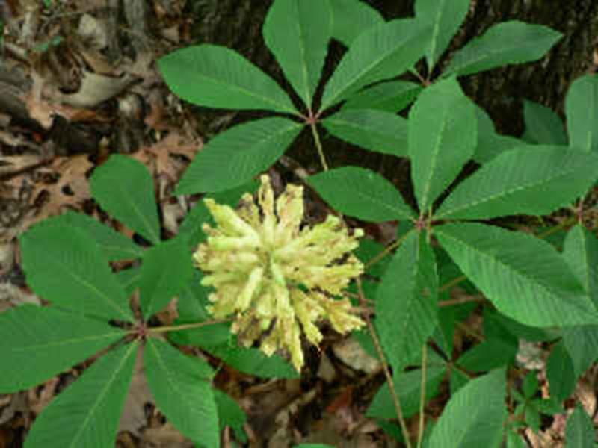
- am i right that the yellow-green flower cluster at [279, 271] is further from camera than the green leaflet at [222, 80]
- No.
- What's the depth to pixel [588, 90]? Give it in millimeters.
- 674 mm.
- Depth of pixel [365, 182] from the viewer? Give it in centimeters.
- 57.9 cm.
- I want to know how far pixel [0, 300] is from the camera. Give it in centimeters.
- 90.8 cm.
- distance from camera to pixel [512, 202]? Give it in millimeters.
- 558 mm.
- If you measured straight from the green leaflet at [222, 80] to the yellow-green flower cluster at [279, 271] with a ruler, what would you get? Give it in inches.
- 7.2 in.
